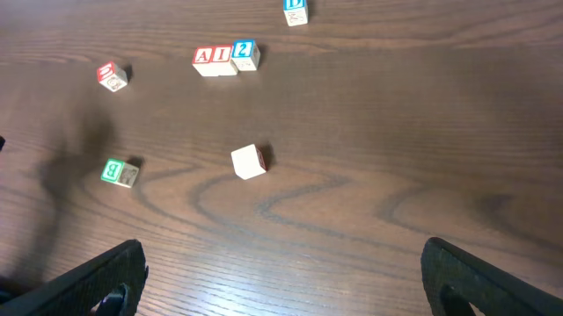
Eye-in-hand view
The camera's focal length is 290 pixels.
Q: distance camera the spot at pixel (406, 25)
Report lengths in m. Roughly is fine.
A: Roughly 0.38 m from the viewpoint.
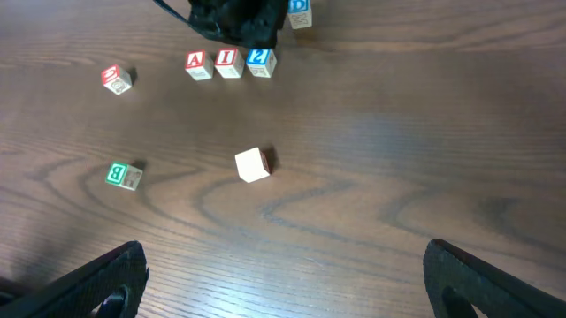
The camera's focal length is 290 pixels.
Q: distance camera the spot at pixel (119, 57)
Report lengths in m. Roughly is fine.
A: Roughly 0.51 m from the viewpoint.
